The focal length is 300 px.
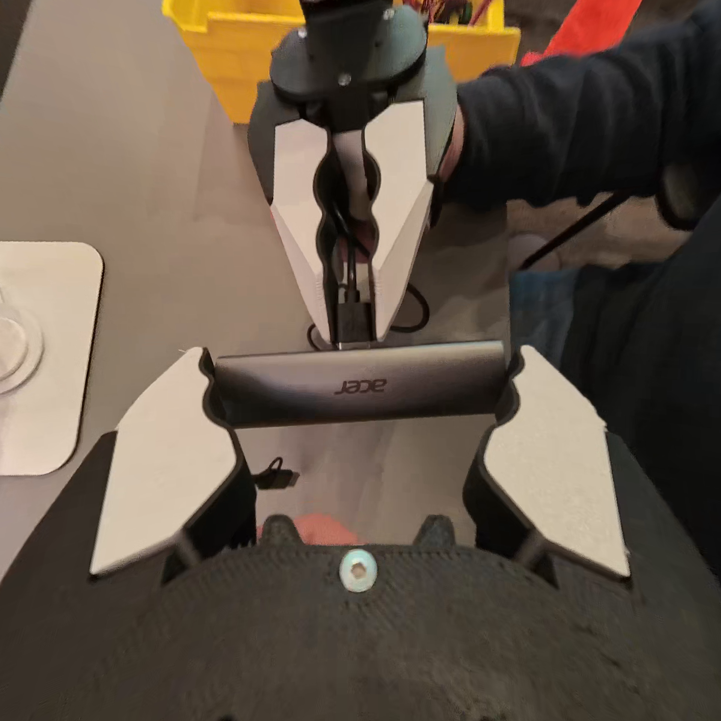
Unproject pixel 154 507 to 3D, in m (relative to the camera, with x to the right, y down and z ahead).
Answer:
(-0.042, 0.030, 0.062)

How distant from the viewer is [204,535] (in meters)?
0.062

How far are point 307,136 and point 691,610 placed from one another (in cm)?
17.8

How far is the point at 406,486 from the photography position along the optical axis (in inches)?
10.87

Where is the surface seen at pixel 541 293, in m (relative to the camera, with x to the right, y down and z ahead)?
(0.214, -0.079, 0.357)

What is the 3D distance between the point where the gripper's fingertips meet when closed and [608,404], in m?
0.245

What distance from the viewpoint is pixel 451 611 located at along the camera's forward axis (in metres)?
0.045

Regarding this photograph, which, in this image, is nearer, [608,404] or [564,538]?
[564,538]

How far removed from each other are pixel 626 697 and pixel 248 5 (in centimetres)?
58.4

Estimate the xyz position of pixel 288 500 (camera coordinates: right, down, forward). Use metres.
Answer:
(-0.065, 0.127, 0.274)

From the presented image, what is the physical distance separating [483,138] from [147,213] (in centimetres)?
33.1

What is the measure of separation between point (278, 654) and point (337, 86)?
0.183 m

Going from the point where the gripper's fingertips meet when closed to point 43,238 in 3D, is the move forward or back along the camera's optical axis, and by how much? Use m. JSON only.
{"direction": "forward", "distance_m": 0.171}

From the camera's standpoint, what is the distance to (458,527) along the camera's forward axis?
0.888ft

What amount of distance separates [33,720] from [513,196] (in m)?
0.359

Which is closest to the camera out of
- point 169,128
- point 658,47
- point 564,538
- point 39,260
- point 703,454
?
point 564,538

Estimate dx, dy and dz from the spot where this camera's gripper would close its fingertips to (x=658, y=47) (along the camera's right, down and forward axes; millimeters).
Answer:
(228, -230, 89)

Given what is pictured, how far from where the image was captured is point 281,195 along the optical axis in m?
0.127

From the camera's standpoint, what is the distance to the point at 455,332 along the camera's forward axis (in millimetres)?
300

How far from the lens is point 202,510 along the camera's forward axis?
61mm

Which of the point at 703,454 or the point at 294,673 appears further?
the point at 703,454

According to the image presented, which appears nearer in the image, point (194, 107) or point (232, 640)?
point (232, 640)

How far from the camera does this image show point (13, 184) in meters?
0.323

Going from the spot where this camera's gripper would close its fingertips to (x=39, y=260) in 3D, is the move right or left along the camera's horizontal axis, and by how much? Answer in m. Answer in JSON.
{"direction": "left", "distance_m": 0.325}

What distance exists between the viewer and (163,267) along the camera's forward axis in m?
0.310

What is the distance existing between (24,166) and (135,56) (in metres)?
0.177

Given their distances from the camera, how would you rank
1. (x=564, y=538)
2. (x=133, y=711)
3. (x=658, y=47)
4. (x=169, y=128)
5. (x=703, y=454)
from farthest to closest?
(x=169, y=128)
(x=658, y=47)
(x=703, y=454)
(x=564, y=538)
(x=133, y=711)
